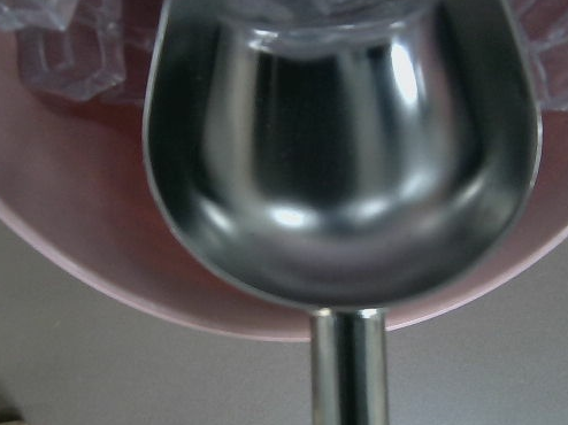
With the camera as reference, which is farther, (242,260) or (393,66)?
(393,66)

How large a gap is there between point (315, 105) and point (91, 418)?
19.8 centimetres

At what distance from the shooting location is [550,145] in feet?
0.567

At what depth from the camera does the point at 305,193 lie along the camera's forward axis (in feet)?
0.478

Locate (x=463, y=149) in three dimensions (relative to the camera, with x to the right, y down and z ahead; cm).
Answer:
(5.1, -1.8, 14.9)

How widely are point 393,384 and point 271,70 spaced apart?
0.188 m

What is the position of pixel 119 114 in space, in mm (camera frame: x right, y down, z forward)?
(-55, -33, 180)

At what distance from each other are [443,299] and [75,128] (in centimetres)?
12.6

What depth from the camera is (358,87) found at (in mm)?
155

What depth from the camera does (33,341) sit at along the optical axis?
24.4 cm

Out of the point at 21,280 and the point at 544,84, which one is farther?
the point at 21,280

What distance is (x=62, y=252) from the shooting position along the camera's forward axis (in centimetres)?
13.9

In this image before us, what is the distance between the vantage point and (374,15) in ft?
0.522

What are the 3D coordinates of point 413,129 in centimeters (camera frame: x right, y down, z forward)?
(3.7, -2.4, 15.1)

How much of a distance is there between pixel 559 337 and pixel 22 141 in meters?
0.272

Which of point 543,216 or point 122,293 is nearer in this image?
point 122,293

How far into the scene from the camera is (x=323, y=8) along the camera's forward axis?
0.158m

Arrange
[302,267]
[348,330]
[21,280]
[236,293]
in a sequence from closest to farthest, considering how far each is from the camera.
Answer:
1. [348,330]
2. [302,267]
3. [236,293]
4. [21,280]

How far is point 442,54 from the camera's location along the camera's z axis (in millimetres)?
157

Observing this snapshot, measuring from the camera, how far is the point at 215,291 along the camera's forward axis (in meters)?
0.156

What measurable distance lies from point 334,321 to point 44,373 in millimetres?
191

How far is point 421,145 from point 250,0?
0.065 m

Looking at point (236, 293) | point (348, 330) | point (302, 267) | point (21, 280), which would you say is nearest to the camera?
point (348, 330)
